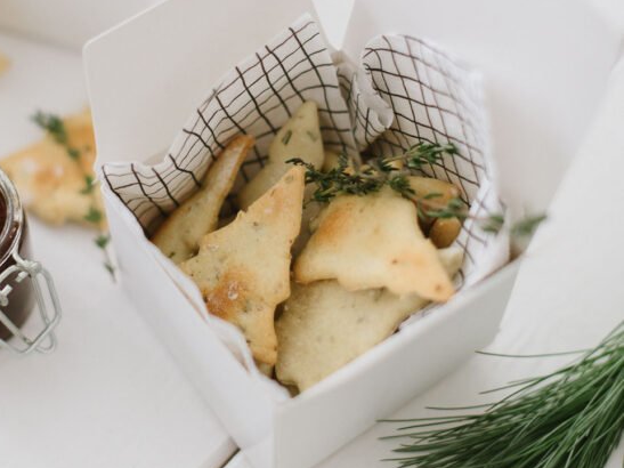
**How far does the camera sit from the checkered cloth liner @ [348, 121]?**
22 inches

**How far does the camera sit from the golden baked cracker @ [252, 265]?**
20 inches

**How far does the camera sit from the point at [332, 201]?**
21 inches

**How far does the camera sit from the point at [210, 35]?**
21 inches

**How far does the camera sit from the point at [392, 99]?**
21 inches

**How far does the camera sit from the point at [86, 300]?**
23 inches

